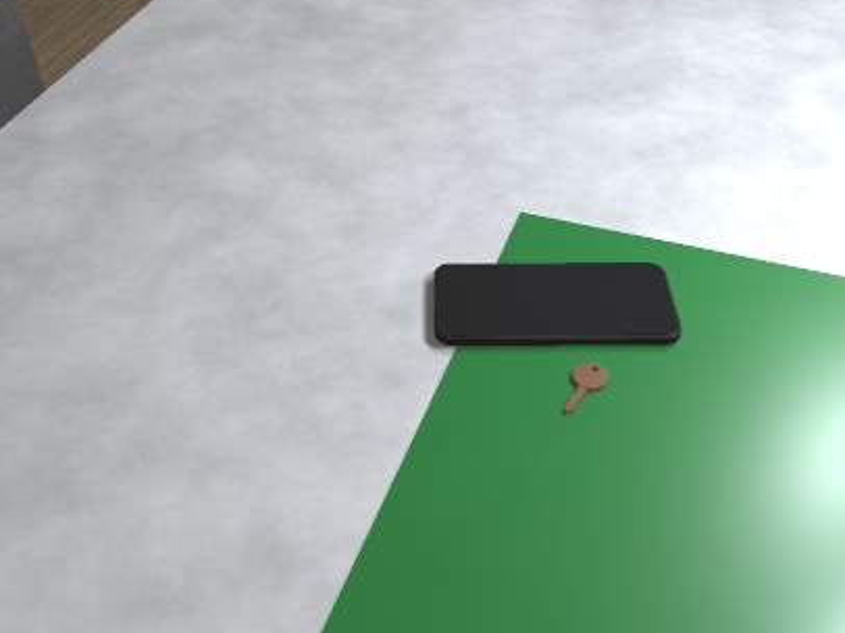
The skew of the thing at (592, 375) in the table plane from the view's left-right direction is 75°.
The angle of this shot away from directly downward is 48°.
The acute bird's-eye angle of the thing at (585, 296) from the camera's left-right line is 0°.
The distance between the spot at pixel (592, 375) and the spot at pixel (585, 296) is 7 cm.
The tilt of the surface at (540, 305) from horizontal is 0°.
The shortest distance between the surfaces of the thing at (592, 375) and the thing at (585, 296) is 2 cm.
